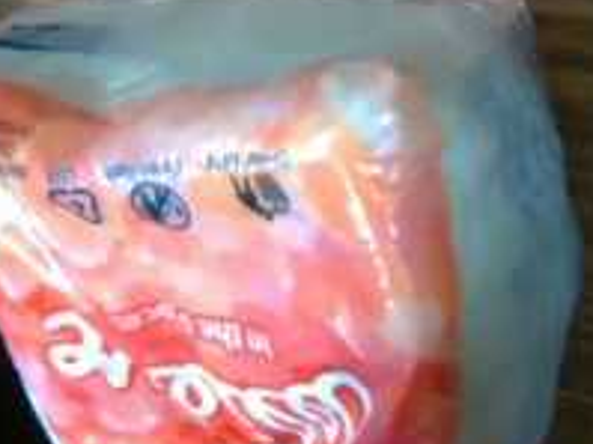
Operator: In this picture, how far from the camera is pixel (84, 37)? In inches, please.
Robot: 3.4 in
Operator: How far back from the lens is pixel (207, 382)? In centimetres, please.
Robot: 8.1 cm
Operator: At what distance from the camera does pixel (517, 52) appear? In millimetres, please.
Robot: 78 mm
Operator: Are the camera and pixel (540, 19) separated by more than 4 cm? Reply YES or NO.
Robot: YES
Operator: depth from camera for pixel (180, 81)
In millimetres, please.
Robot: 75 mm
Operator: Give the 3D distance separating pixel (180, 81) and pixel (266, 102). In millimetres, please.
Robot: 9 mm
